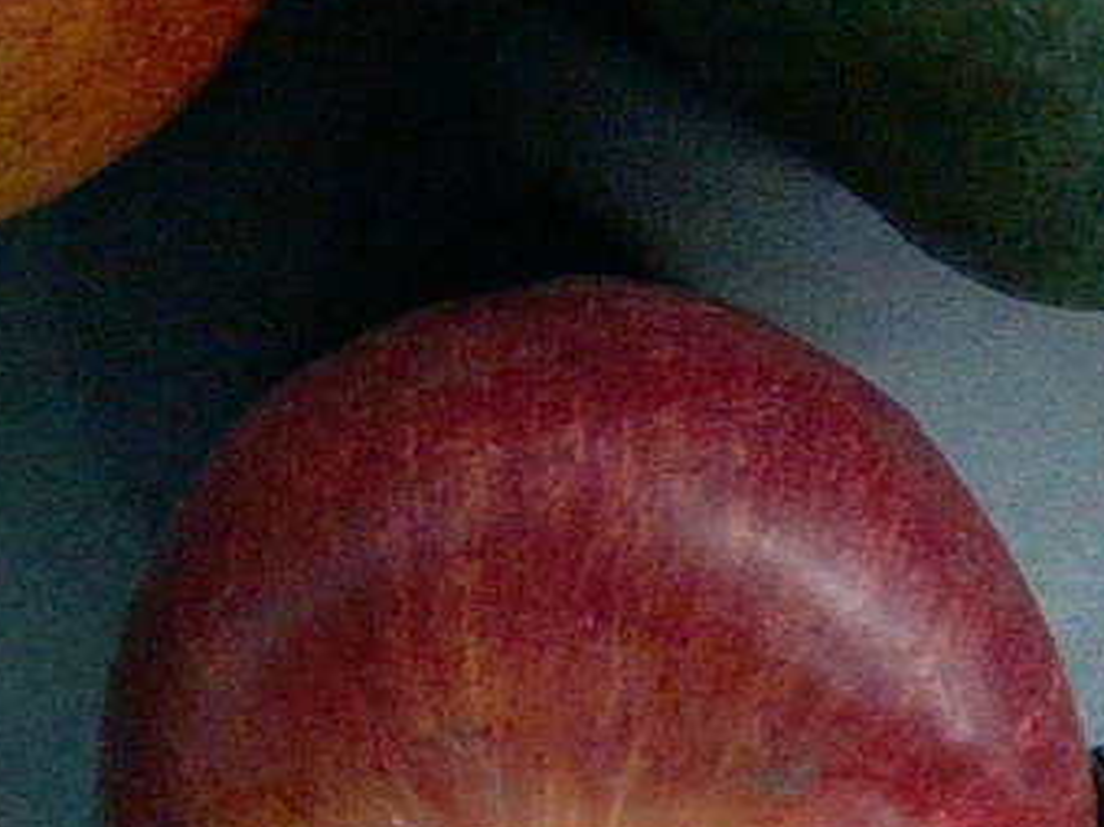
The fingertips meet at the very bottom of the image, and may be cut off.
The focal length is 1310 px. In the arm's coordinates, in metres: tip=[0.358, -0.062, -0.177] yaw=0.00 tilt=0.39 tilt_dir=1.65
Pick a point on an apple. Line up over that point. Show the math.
Apple: pixel (599, 756)
Going straight down, the gripper lands at: (521, 788)
Error right in the image ≈ 0.003 m
Error up in the image ≈ 0.009 m
Image right, in the arm's axes = (cos(yaw), sin(yaw)) = (cos(0.00), sin(0.00)) = (1.000, 0.000)
Image up, in the arm's axes = (-sin(yaw), cos(yaw)) = (0.000, 1.000)
Move = error right × image right + error up × image up = 0.003 × (1.000, 0.000) + 0.009 × (0.000, 1.000) = (0.003, 0.009) m
Goal = tip + move = (0.358, -0.062) + (0.003, 0.009) = (0.361, -0.053) m
Length of the move = √(0.003² + 0.009²) = 0.009 m
Lined up before the move (within 0.02 m)? 0.009 < 0.02, so yes
